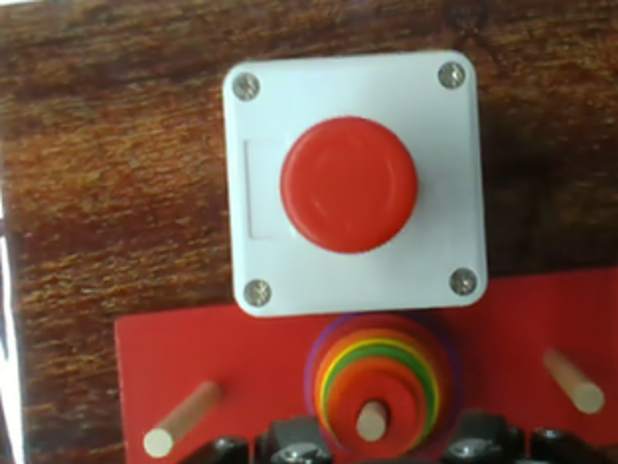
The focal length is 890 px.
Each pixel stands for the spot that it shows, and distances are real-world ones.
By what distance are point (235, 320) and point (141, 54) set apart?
10.1 cm

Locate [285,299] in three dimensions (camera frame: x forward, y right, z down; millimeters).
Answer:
(253, -6, 19)

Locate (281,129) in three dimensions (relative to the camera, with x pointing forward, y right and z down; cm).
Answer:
(25.1, -0.8, -2.9)

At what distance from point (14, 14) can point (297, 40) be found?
101mm

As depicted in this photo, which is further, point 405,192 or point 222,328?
point 222,328

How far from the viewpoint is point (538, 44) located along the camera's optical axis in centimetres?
30.8

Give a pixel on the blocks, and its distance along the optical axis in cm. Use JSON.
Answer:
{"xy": [382, 382], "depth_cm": 26.4}

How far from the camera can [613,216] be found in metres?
0.308

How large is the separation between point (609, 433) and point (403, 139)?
13.6cm

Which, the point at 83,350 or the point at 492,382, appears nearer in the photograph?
the point at 492,382

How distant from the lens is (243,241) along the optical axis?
0.831ft

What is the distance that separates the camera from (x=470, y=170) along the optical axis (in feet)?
0.804

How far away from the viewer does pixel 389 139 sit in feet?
0.722

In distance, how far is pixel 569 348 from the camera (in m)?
0.304

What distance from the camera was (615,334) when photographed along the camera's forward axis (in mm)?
301

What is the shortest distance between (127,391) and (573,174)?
0.570 feet

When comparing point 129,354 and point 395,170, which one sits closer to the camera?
point 395,170

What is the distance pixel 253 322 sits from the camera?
31.6 cm
